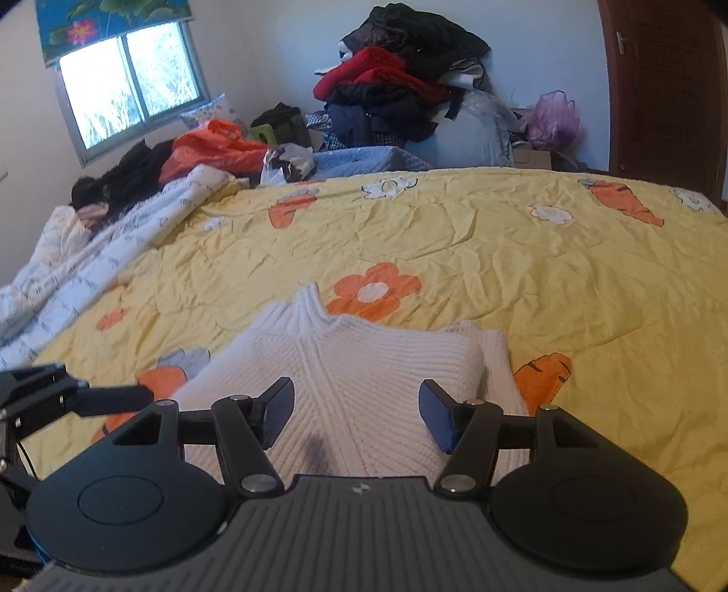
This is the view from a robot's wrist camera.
the pink bag seen at [554, 119] to the spot at pixel [416, 89] straight line (centimetres): 76.8
straight-line distance the spot at pixel [176, 448] to the white printed quilt seen at [82, 273] (centimetres): 74.2
distant one of the white printed quilt seen at [82, 273], the orange bag seen at [213, 150]: orange bag
farther from viewpoint the spot at pixel [352, 290] vs the spot at pixel [416, 89]: spot at pixel [416, 89]
closer one (the pink bag seen at [554, 119], the spot at pixel [293, 99]): pink bag seen at [554, 119]
